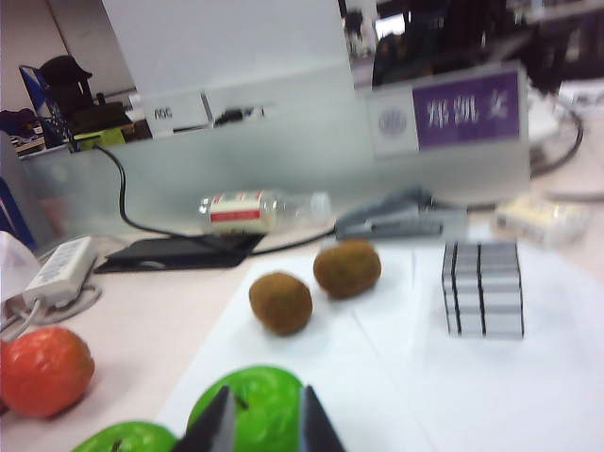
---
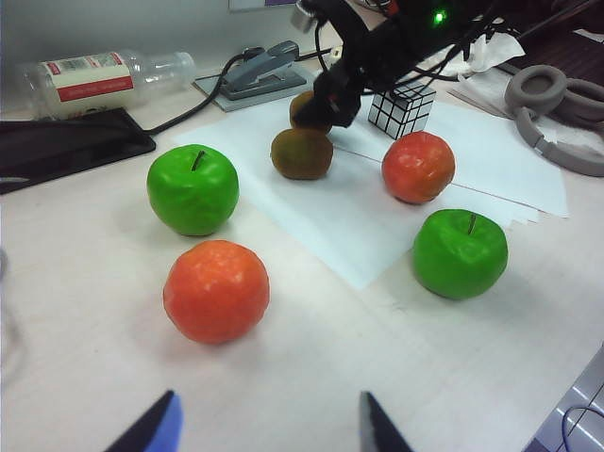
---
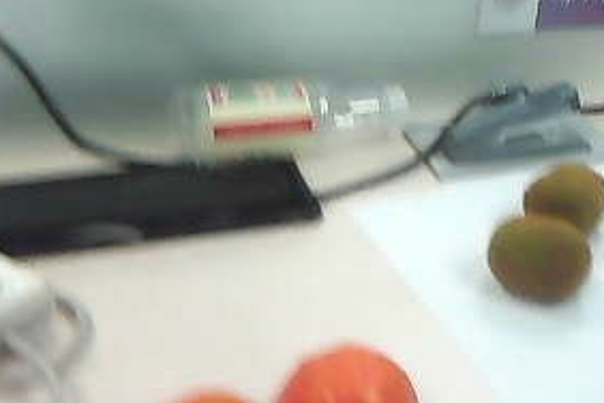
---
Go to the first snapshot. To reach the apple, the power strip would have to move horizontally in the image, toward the right.
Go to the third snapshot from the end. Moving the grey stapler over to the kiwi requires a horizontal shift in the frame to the left.
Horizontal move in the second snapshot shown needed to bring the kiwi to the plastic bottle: left.
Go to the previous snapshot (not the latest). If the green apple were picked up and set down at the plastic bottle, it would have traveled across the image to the left.
